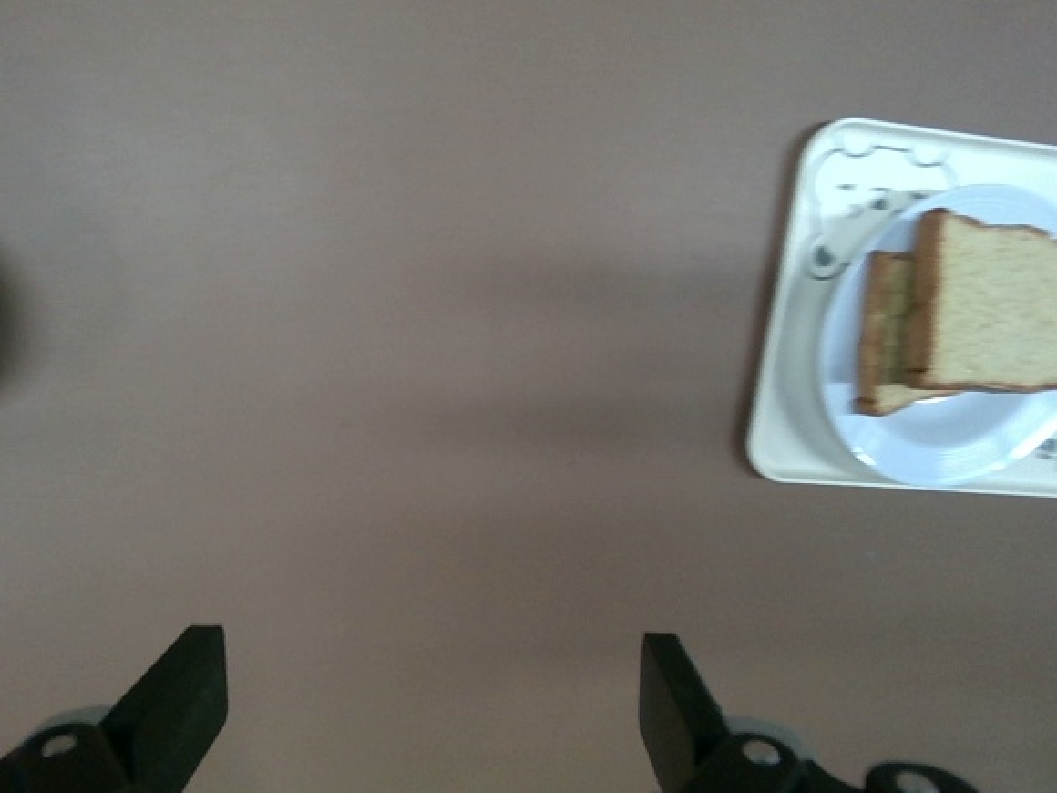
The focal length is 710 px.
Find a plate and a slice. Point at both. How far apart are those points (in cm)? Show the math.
Plate: pixel (941, 442), depth ≈ 56.1 cm
Slice: pixel (981, 327), depth ≈ 45.9 cm
Gap across the image ≈ 9.1 cm
Depth gap = 56.1 - 45.9 = 10.2 cm
Distance = sqrt(gap across the image^2 + depth gap^2) = sqrt(9.1^2 + 10.2^2) = 13.7 cm
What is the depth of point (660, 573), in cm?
56.2
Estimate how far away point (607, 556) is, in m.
0.553
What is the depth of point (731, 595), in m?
0.573
